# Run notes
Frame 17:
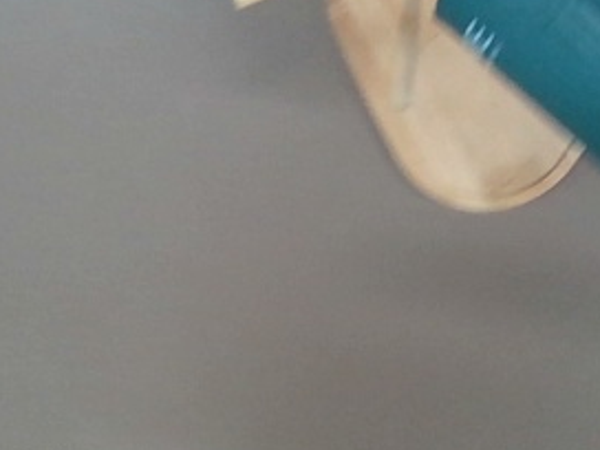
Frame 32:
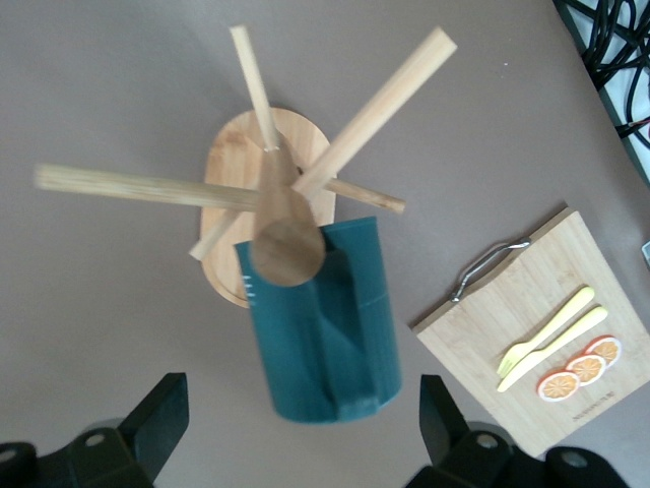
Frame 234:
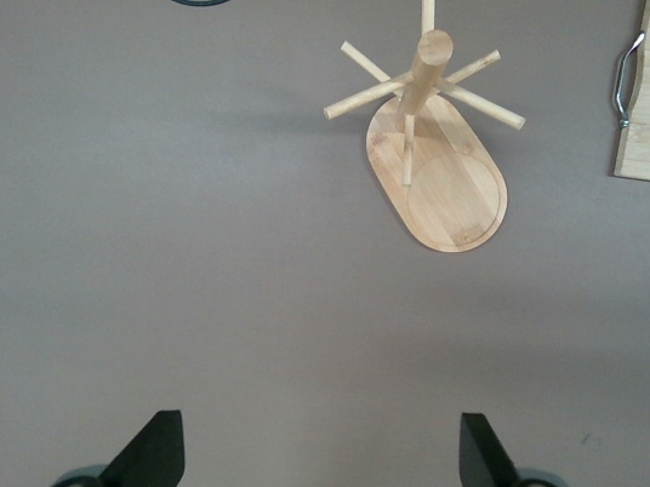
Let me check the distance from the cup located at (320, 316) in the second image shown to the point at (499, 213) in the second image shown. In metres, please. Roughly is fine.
0.36 meters
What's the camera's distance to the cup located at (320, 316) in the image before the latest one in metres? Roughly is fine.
0.17 meters
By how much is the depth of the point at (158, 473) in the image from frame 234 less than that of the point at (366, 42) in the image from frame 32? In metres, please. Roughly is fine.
0.24 meters
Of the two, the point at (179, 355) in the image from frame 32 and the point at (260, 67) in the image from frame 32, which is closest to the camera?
the point at (260, 67) in the image from frame 32
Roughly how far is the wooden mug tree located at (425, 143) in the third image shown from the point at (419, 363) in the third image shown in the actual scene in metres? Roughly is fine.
0.29 meters
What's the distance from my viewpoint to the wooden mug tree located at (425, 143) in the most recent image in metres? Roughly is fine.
0.60 meters
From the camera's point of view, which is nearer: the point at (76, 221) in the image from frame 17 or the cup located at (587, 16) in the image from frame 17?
the cup located at (587, 16) in the image from frame 17
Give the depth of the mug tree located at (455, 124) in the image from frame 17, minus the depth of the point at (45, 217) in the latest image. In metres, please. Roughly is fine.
-0.10 meters
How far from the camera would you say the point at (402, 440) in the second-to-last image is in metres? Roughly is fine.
0.57 meters
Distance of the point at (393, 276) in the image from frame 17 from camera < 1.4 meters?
yep
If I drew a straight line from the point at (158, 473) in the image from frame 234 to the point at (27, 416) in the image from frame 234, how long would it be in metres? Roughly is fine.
0.68 meters
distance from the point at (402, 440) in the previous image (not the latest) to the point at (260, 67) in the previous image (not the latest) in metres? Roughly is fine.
0.52 meters
